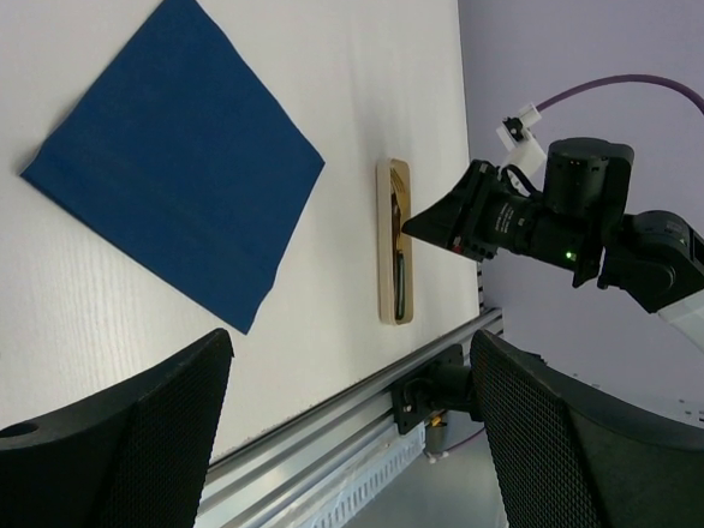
The spot at column 0, row 407 nearer to the lens than the spot at column 94, row 477? Answer: no
Not the pixel distance, the real one: how far is the spot at column 341, row 58 from the spot at column 73, row 277? Answer: approximately 36.5 cm
Tell me which of the spot at column 488, row 169 and the spot at column 73, row 277 sits nearer to the lens. Answer: the spot at column 73, row 277
Can you tell how far the spot at column 248, row 34 is from the camera? Answer: approximately 41.3 cm
Looking at this photo, what's the depth of the spot at column 341, row 58? Answer: approximately 52.2 cm
Checking: how far is the spot at column 543, row 72 from my camera right now? Answer: approximately 82.5 cm
What distance separates the spot at column 0, row 407 from the spot at column 94, row 477? Answer: approximately 25.3 cm
